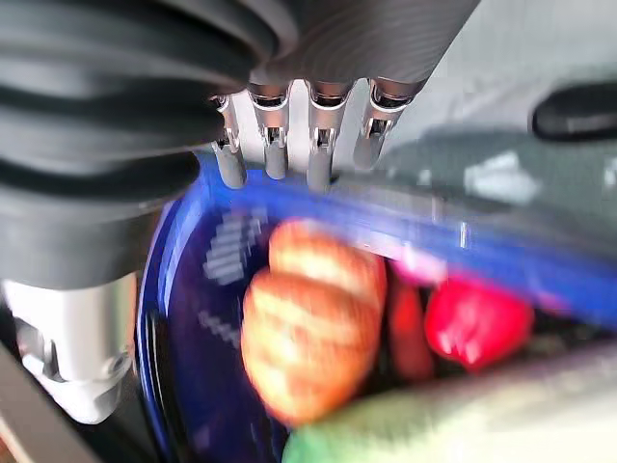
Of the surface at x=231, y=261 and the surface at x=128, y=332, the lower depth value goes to the surface at x=128, y=332.
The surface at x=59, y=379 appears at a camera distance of 6.1 cm.
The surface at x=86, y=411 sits 6.9 cm from the camera.
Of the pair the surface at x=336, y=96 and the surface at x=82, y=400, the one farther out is the surface at x=336, y=96.
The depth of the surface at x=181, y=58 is 4.4 cm.
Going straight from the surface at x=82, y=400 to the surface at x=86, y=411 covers 0.5 cm.
